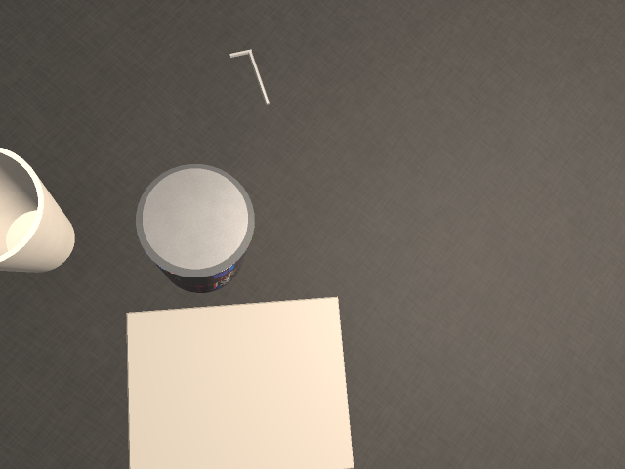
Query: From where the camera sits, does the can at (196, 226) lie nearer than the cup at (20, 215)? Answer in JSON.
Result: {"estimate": true}
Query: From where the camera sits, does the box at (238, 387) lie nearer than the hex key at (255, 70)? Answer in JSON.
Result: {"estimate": true}
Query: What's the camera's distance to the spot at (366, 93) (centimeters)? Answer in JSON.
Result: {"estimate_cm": 45.4}
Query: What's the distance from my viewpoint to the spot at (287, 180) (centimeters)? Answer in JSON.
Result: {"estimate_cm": 42.4}
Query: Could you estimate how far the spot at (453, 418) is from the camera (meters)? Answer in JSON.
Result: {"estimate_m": 0.412}
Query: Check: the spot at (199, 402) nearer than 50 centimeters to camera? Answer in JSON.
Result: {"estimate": true}
